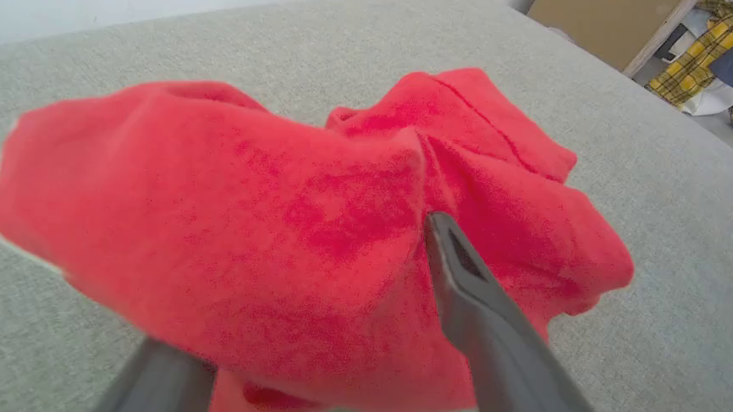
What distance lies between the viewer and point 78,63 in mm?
224

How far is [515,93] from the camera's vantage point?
35.0cm

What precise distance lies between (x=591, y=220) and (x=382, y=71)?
21.0 centimetres

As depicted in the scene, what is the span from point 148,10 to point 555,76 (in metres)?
0.415

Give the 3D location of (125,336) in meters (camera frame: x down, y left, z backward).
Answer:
(0.043, 0.079, -0.133)

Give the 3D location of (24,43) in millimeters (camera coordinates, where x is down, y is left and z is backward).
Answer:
(-96, 202, -230)

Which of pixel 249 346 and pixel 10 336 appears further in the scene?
pixel 10 336

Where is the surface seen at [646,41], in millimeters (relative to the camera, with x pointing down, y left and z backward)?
(-334, -569, -822)

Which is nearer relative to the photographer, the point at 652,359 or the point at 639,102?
the point at 652,359

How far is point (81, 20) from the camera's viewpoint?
372mm

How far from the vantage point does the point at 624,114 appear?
388mm

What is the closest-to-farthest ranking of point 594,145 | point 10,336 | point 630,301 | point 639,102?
point 10,336
point 630,301
point 594,145
point 639,102

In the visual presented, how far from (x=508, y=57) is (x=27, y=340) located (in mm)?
415

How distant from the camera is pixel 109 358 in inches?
5.02

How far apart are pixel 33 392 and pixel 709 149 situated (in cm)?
51.4

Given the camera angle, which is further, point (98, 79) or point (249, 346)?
point (98, 79)

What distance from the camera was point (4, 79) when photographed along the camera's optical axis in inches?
7.91

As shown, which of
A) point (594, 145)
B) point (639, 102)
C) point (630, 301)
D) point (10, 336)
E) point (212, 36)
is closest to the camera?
point (10, 336)

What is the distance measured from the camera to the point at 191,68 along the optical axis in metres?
0.245

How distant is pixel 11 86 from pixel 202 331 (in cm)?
21.1

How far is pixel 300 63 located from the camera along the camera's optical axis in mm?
281

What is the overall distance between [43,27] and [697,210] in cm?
56.8

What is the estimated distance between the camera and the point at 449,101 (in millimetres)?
147
